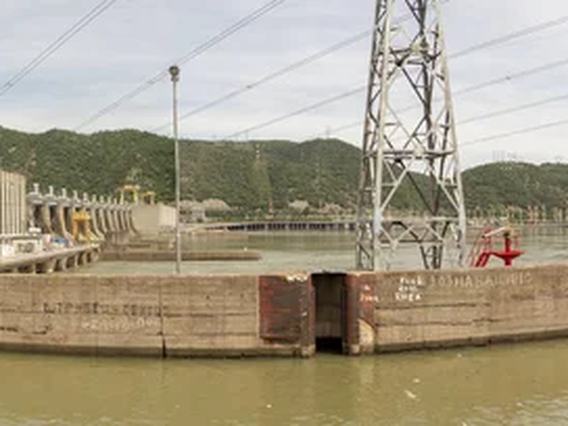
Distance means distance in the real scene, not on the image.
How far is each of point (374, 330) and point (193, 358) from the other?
18.8ft

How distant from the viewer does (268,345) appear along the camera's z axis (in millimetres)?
23904

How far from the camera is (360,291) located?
24.5 m

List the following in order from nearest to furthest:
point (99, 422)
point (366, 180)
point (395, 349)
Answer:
1. point (99, 422)
2. point (395, 349)
3. point (366, 180)

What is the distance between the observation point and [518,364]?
79.3ft

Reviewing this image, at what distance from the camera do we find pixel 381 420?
18424 millimetres

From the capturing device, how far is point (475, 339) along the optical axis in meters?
26.0

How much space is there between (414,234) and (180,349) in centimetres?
1331

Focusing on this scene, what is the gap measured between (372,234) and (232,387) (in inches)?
473

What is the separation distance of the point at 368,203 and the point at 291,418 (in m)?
16.7

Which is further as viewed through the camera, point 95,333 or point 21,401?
point 95,333

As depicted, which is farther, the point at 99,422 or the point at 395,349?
the point at 395,349

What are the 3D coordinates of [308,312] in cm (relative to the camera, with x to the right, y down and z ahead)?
(71, 306, 2413)

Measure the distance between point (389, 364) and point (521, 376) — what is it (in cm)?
364

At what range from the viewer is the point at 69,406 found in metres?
18.9

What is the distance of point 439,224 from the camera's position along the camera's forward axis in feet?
113

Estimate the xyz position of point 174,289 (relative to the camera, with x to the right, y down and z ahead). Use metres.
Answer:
(-3.40, 2.36, 23.69)

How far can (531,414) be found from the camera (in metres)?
19.3

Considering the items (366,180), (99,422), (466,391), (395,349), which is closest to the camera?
(99,422)

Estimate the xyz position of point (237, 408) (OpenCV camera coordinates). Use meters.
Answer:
(-1.16, 4.77, 18.91)

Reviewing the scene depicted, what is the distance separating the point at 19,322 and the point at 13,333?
42 centimetres

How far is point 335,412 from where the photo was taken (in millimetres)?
18923

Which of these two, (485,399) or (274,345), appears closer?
(485,399)
